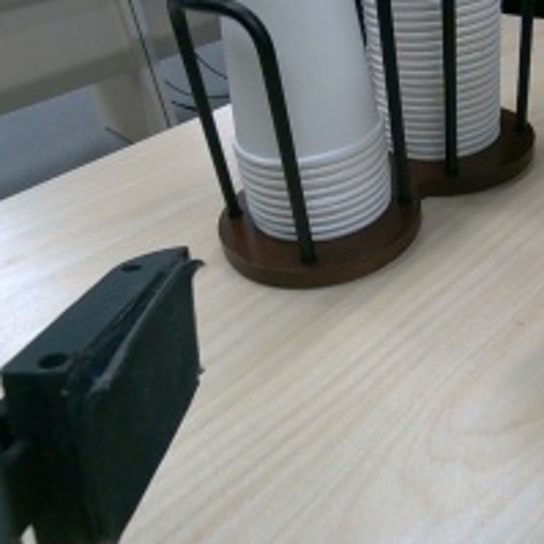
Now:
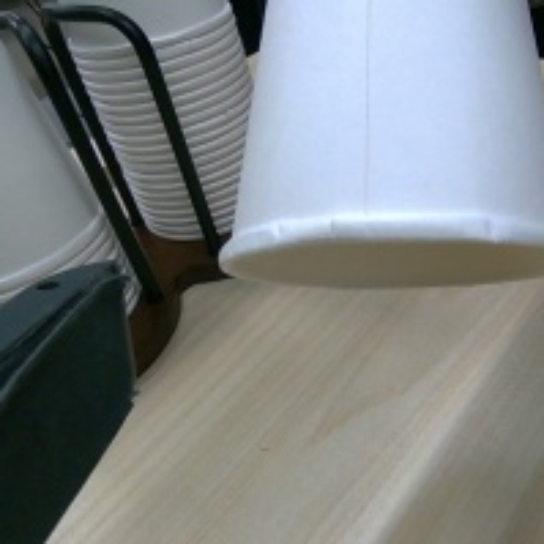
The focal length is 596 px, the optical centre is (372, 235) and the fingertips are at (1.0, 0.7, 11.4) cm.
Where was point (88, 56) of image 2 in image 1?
out of view
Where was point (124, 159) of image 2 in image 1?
[400, 81]
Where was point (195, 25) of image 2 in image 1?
out of view
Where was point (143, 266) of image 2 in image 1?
[407, 170]
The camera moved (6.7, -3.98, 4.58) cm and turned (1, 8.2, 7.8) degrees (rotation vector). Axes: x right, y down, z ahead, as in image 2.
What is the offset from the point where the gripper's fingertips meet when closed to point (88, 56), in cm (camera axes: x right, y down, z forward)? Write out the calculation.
Same point in image 1: out of view, so can't triangulate
Depth by eye ≈ 24.6 cm
Right of the camera = (x − centre x) × depth / focal length = (88 − 372) × 24.6 / 596 = -11.7 cm
Down from the camera = (y − centre y) × depth / focal length = (56 − 235) × 24.6 / 596 = -7.4 cm
From the fingertips = (right, down, depth) − fingertips = (-11.7, -7.4, 24.6) − (1.0, 0.7, 11.4) = (-12.7, -8.1, 13.2) cm
Would the fingertips close on that exact spot? no
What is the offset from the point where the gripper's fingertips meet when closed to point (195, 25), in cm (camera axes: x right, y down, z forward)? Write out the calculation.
Same point in image 1: out of view, so can't triangulate
Depth by eye ≈ 25.1 cm
Right of the camera = (x − centre x) × depth / focal length = (195 − 372) × 25.1 / 596 = -7.5 cm
Down from the camera = (y − centre y) × depth / focal length = (25 − 235) × 25.1 / 596 = -8.8 cm
From the fingertips = (right, down, depth) − fingertips = (-7.5, -8.8, 25.1) − (1.0, 0.7, 11.4) = (-8.5, -9.5, 13.7) cm
Would the fingertips close on that exact spot? no
